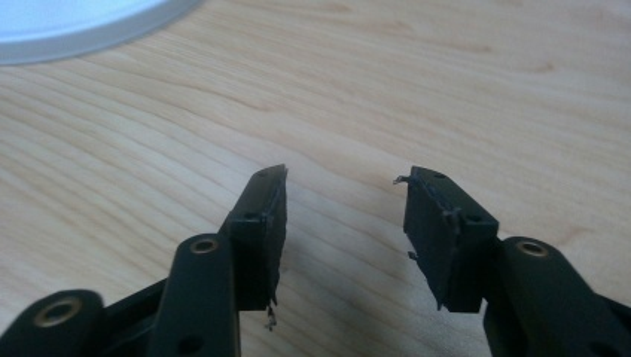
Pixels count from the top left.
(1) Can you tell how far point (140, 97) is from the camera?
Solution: about 153 millimetres
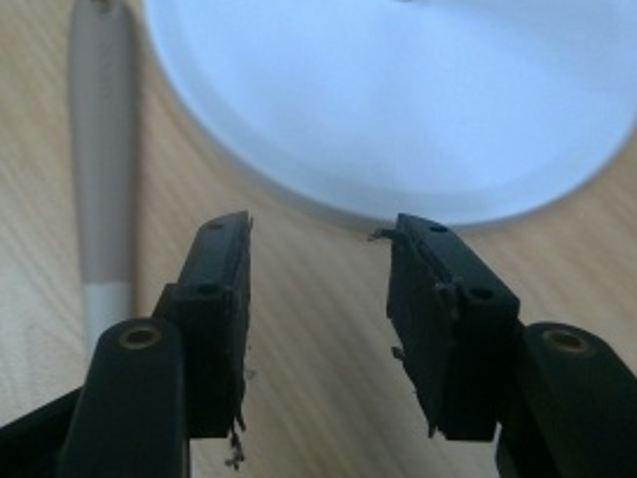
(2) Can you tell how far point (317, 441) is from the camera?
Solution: about 163 millimetres
